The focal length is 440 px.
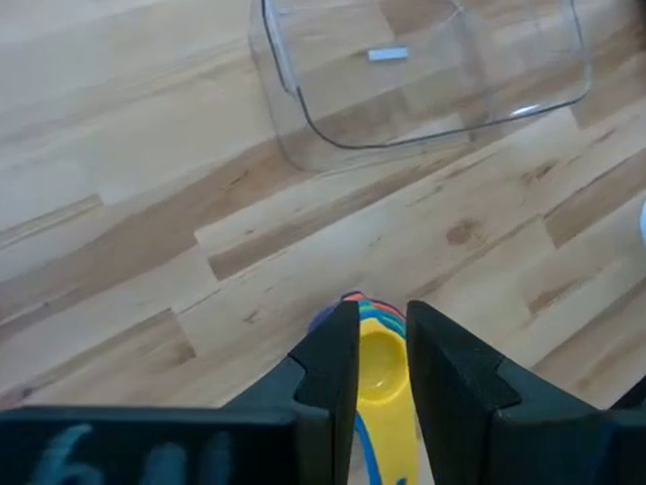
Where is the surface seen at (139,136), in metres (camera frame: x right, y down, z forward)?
(-0.142, -0.082, 0.346)

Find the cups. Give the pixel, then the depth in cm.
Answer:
(380, 361), 31.3 cm

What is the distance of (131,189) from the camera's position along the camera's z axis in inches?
13.42

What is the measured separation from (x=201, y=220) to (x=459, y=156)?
0.254m

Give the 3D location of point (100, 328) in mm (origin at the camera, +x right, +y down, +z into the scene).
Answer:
(-162, 63, 326)

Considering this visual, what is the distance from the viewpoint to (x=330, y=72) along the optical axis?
0.396 m

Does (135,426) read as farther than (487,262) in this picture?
No

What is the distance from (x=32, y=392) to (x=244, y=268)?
16.8cm

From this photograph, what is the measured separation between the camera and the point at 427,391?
0.085m

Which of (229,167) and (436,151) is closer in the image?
(229,167)

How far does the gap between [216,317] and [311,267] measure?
0.288ft

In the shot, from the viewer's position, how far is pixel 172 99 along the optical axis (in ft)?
1.165

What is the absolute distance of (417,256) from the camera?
1.330 feet

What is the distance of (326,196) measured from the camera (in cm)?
38.5

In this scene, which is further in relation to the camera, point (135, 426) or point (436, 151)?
point (436, 151)

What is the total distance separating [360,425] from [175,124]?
0.269 metres

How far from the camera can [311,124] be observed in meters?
0.386

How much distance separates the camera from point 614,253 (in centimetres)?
47.8
